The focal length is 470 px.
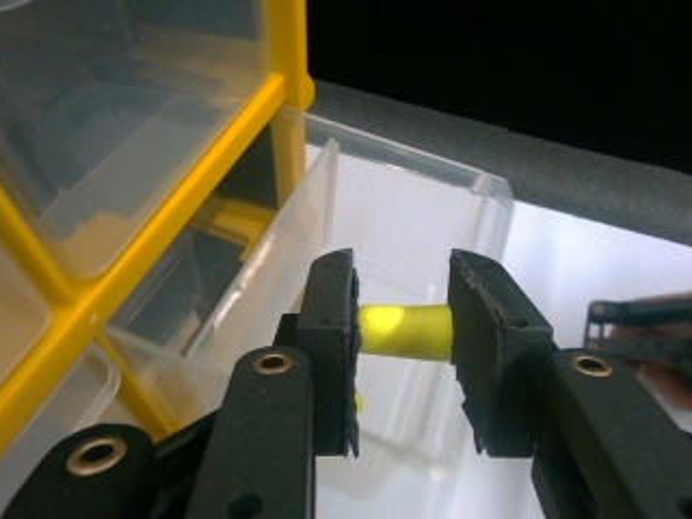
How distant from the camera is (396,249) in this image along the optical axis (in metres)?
0.414

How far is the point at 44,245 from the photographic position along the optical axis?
107 mm

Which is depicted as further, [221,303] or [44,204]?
[221,303]

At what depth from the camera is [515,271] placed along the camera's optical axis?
404mm

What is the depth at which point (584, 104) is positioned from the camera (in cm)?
131.9

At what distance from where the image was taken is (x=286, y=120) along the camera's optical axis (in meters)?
0.206

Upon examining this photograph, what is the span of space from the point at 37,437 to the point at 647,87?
4.913 feet

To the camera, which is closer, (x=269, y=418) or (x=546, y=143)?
(x=269, y=418)

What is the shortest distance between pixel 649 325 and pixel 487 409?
228mm

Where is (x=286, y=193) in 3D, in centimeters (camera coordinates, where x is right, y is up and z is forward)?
(-3.1, 3.4, 24.5)

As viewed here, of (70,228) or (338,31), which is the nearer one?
(70,228)

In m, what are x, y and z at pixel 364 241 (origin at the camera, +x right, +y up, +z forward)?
(0.017, 0.016, 0.418)

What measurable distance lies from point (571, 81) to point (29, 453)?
1.465 meters

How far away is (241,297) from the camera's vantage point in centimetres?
14.9

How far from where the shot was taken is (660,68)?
117.3 centimetres

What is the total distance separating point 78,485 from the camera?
0.053 m

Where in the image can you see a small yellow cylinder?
[401,331]

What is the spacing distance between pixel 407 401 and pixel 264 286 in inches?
7.72
